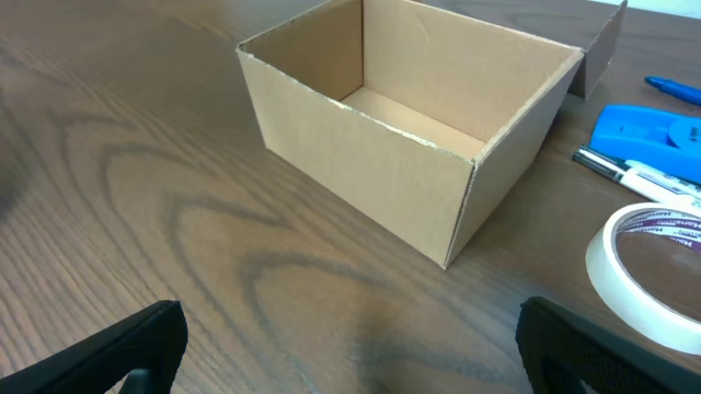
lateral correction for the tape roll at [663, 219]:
21 cm to the right
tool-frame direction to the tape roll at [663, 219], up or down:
down
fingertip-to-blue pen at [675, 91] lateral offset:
31 cm to the right
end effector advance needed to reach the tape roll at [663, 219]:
14 cm
